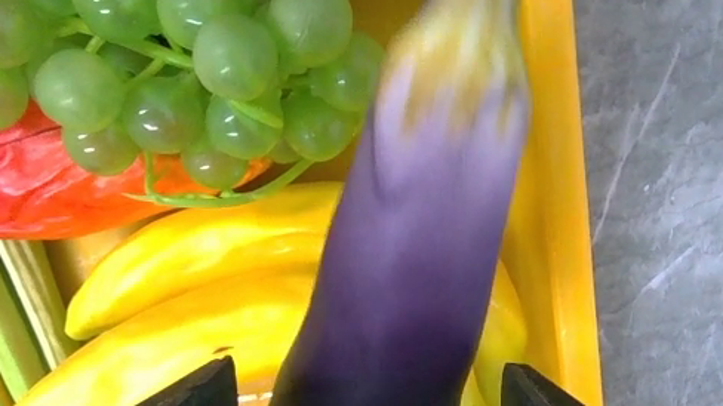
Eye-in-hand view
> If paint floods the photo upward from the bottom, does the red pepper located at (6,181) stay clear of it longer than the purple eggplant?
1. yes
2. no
1. yes
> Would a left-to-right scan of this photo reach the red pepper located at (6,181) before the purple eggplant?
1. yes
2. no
1. yes
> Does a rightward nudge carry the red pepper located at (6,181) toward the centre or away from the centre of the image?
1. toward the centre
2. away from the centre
1. toward the centre
